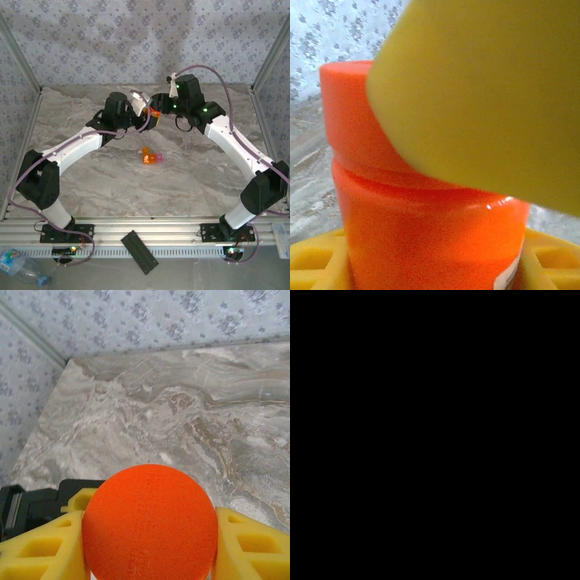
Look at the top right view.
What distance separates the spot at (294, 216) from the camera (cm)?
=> Looks like 31.7 centimeters.
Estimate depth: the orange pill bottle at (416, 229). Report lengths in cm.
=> Roughly 4.6 centimeters from the viewpoint.
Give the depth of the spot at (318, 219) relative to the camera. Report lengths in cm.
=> I'd say 31.8 centimeters.
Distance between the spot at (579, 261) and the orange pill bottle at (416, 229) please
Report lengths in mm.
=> Roughly 46 millimeters.
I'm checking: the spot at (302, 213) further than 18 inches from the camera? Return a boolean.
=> False
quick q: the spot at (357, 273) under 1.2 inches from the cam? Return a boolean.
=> False
